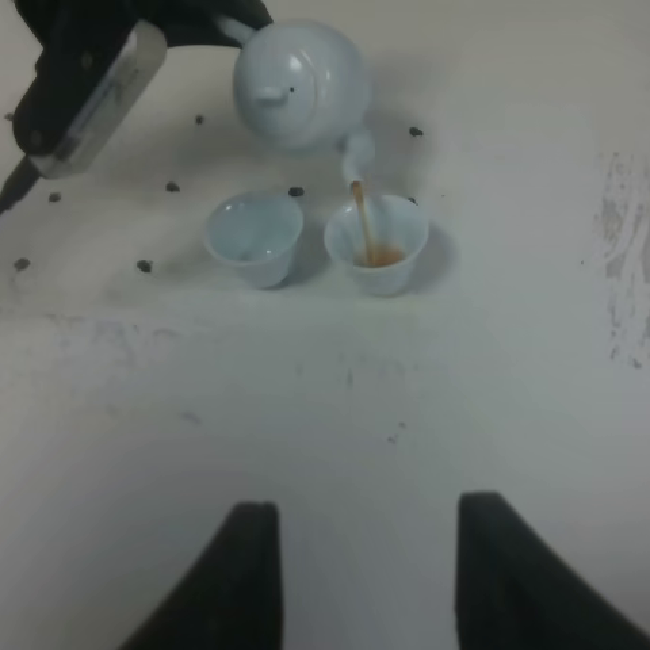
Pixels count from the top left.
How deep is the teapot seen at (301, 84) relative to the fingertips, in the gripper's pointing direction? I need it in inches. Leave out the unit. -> 12.2
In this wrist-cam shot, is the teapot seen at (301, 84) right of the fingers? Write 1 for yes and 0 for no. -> 0
